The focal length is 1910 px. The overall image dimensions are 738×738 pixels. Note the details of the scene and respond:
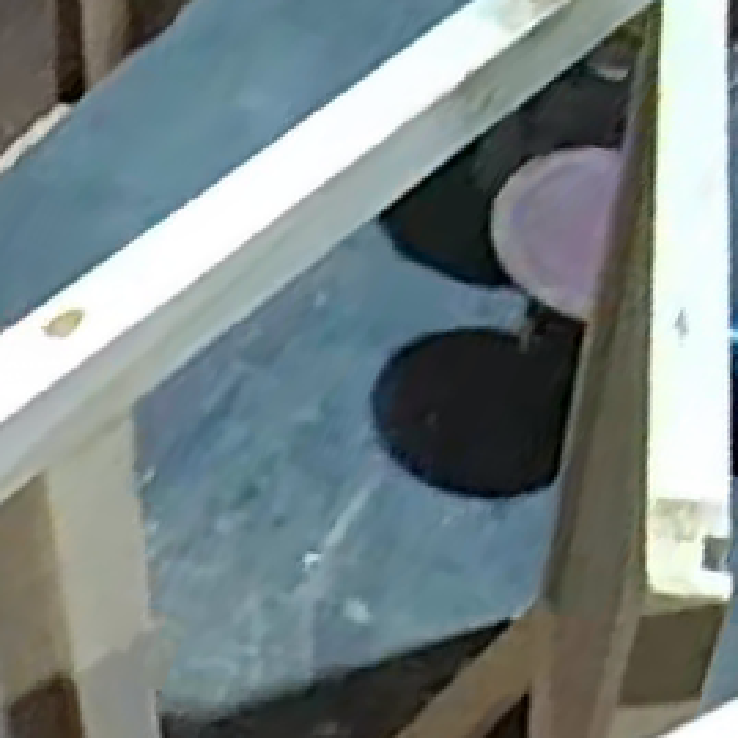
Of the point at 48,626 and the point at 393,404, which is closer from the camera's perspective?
the point at 48,626

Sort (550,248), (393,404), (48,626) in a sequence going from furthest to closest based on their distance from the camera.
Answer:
(393,404), (550,248), (48,626)

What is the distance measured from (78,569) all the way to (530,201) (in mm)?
459

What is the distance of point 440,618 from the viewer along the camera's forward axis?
869mm

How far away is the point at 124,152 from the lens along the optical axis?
3.467ft

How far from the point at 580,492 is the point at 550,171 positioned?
0.18m

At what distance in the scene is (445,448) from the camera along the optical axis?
36.77 inches

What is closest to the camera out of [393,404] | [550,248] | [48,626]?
[48,626]

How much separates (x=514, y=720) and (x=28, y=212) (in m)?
0.39

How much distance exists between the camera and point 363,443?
3.117 feet

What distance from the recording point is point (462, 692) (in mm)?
822

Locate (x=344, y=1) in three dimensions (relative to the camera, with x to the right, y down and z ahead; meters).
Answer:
(-0.015, -0.227, 1.168)

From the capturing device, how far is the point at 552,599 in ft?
2.64

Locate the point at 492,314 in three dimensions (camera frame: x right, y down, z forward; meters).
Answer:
(0.064, -0.029, 0.994)

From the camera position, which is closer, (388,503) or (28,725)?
(28,725)

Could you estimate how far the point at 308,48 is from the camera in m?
1.15

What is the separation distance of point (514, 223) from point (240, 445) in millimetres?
169

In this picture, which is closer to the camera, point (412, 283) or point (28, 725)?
point (28, 725)

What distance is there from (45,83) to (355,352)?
56.9 cm

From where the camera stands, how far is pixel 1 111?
1.41 meters

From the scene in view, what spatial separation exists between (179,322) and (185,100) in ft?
2.24

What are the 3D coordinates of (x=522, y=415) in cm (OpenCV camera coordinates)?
(7.7, 2.3, 96.4)

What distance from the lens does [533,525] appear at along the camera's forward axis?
2.972 ft
